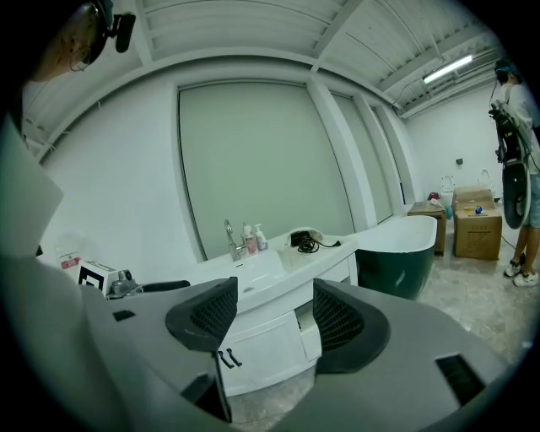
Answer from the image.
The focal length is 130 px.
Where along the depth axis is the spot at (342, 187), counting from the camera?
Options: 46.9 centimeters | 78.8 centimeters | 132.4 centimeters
132.4 centimeters
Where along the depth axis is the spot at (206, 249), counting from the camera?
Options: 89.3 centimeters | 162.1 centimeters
89.3 centimeters
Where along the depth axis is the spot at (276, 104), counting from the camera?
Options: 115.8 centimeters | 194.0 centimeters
115.8 centimeters
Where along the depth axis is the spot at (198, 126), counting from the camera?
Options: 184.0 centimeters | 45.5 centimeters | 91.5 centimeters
91.5 centimeters
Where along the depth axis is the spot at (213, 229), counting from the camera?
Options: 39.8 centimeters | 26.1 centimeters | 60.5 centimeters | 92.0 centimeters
92.0 centimeters
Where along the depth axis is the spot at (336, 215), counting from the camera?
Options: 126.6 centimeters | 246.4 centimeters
126.6 centimeters
